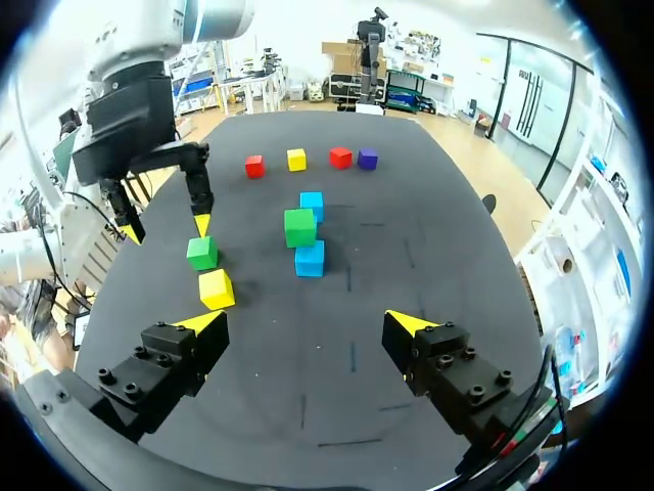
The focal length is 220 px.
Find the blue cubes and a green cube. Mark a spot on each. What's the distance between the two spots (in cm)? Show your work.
Blue cubes: at (310, 258), depth ≈ 22.5 cm
Green cube: at (201, 252), depth ≈ 23.1 cm
Difference in the image plane ≈ 12.8 cm
Depth difference = 23.1 - 22.5 = 0.6 cm
Straight-line distance = √(difference in the image plane² + depth difference²) = √(12.8² + 0.6²) = 12.8 cm
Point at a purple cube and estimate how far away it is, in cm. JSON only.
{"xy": [368, 158], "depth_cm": 37.3}
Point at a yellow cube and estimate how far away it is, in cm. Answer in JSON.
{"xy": [217, 288], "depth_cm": 19.9}
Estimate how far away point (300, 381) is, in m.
0.17
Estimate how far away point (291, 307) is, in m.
0.22
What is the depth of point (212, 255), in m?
0.24
